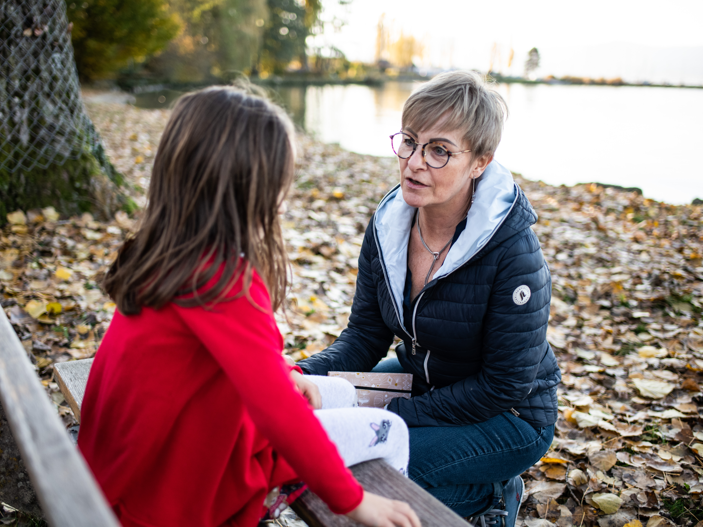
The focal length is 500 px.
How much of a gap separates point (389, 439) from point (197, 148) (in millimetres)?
939

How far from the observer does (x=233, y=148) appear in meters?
1.14

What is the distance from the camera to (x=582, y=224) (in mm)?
6059

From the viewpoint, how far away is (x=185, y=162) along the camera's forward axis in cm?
116

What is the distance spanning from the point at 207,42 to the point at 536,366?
35.4 metres

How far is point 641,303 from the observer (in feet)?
13.3

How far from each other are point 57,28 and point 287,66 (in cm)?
5088

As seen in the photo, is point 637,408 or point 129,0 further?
point 129,0

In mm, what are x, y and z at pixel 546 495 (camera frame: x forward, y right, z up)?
(2283, 884, -1048)

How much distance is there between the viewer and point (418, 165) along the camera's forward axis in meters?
1.86

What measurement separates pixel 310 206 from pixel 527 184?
4.22 metres

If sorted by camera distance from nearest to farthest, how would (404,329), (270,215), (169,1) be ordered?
(270,215)
(404,329)
(169,1)

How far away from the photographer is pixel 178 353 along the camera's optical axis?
3.61 feet

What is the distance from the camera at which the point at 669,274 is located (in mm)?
4426

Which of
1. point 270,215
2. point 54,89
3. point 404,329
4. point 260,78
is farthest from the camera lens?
point 260,78

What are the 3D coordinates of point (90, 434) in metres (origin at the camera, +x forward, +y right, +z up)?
(1.27, -0.66, -0.43)

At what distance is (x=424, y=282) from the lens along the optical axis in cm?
206

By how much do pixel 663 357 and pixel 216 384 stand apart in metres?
3.24

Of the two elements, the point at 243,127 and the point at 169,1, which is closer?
the point at 243,127

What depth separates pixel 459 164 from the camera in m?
1.86

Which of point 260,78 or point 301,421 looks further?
point 260,78

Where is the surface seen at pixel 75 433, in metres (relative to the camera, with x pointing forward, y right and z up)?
(1.89, -1.04, -0.64)

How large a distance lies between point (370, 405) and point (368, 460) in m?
0.61
